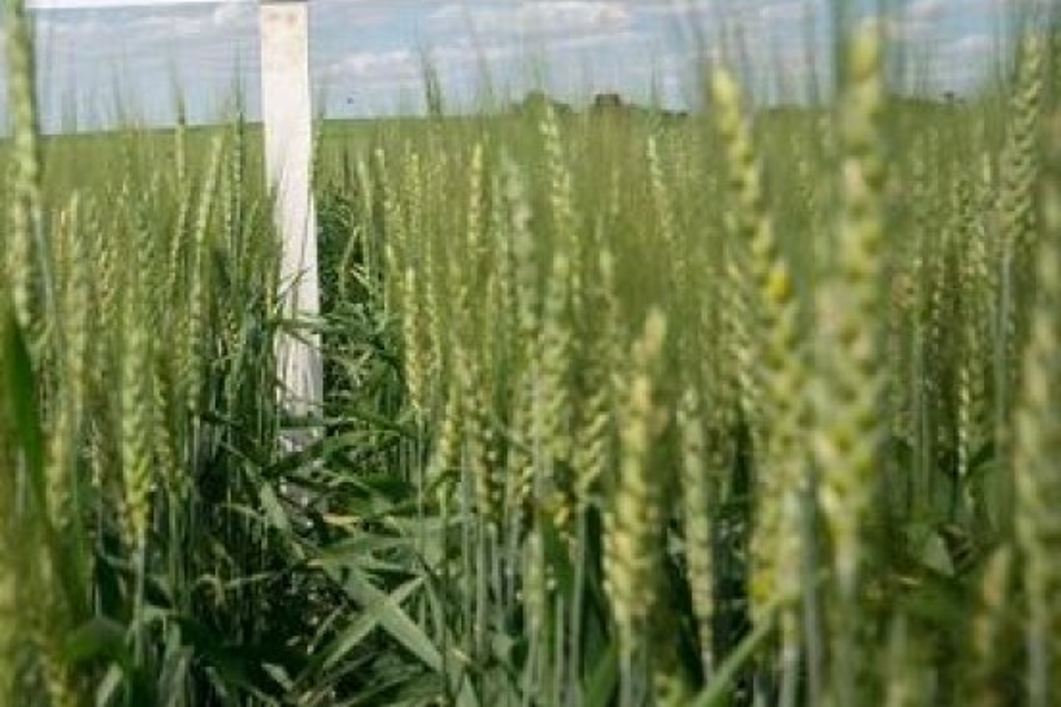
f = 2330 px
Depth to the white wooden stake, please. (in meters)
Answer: 2.57 m
